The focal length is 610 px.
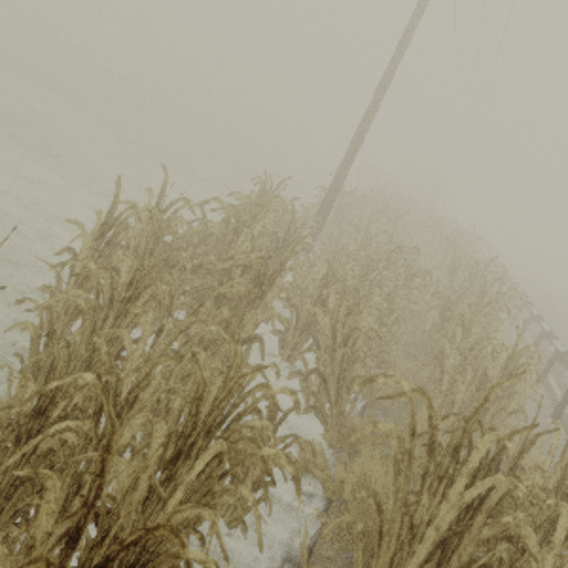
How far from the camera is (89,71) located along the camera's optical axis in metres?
27.5

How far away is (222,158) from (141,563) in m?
20.7

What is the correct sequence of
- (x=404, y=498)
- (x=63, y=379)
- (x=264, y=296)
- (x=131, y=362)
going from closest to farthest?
(x=63, y=379), (x=404, y=498), (x=131, y=362), (x=264, y=296)

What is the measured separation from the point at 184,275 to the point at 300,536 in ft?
10.4

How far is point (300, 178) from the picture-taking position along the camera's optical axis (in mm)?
29587

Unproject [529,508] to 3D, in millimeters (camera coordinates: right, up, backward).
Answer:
(1835, -1626, -4551)

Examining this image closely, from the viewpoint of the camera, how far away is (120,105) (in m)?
22.7

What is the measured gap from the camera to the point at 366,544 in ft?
16.3

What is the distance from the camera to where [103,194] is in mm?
12094

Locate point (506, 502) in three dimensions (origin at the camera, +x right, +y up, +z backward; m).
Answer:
(1.45, -1.38, -3.98)

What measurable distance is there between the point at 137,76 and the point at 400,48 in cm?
2617

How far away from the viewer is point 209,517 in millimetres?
3016

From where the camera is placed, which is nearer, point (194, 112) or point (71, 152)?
point (71, 152)

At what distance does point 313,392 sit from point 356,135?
8686 mm

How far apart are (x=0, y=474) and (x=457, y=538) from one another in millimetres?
2619

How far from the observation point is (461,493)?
3.74m

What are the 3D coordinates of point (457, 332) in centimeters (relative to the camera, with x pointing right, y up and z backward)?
(223, -59, -761)

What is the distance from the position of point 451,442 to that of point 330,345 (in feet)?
11.7

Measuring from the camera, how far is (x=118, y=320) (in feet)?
16.6

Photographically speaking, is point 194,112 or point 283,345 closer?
point 283,345

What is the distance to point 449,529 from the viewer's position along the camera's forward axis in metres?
3.93

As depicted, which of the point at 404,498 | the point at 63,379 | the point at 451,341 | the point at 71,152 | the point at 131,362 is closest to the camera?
the point at 63,379

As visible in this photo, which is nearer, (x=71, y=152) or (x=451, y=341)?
(x=451, y=341)
